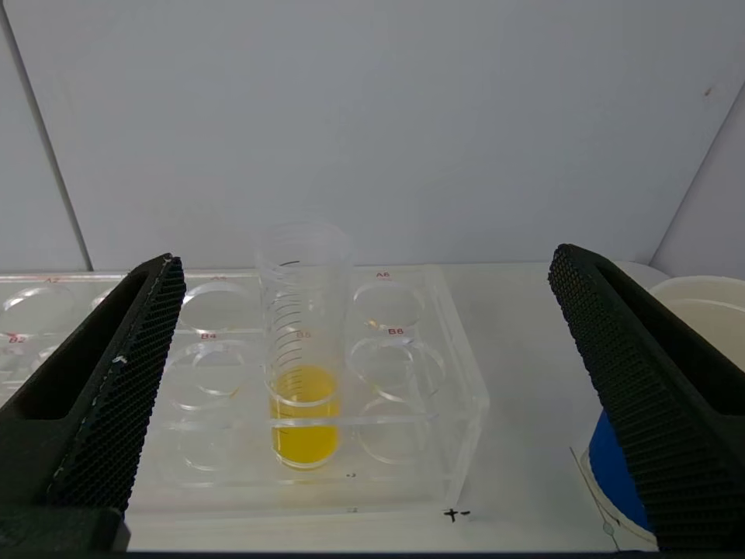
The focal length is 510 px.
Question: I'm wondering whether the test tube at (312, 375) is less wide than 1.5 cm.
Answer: No.

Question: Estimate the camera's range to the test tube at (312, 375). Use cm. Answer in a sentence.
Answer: I'd estimate 19.3 cm.

